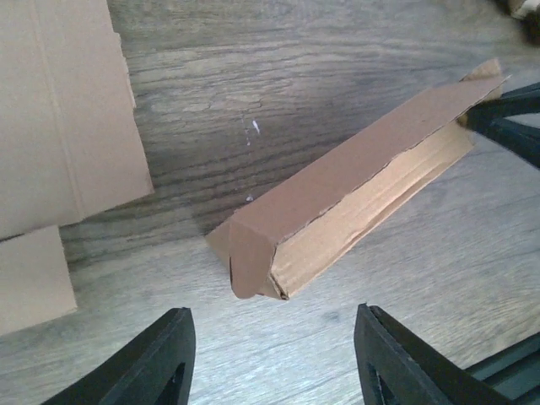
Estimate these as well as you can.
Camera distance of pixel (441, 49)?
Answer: 370 mm
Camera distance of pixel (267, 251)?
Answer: 150 mm
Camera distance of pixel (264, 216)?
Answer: 168 mm
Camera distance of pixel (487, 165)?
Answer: 360 mm
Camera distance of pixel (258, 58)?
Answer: 299 mm
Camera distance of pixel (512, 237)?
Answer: 354 mm
